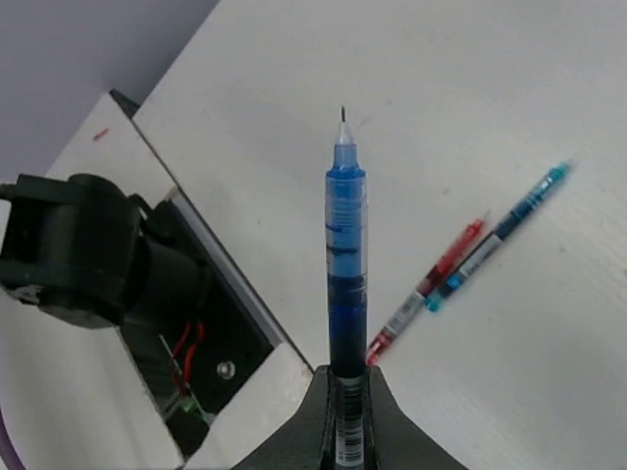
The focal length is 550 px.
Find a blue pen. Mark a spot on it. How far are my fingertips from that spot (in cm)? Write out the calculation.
Where the fingertips would meet: at (353, 367), depth ≈ 14.9 cm
Blue pen: at (557, 174), depth ≈ 31.8 cm
Forward = object depth - fingertip depth = 31.8 - 14.9 = 16.9 cm
Right of the fingertips ≈ 11.7 cm
Down from the fingertips ≈ -9.1 cm
Straight-line distance = √(forward² + right² + down²) = √(16.9² + 11.7² + (-9.1)²) = 22.5 cm
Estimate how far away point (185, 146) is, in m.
0.512
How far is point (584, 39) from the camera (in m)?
0.334
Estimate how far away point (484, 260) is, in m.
0.331
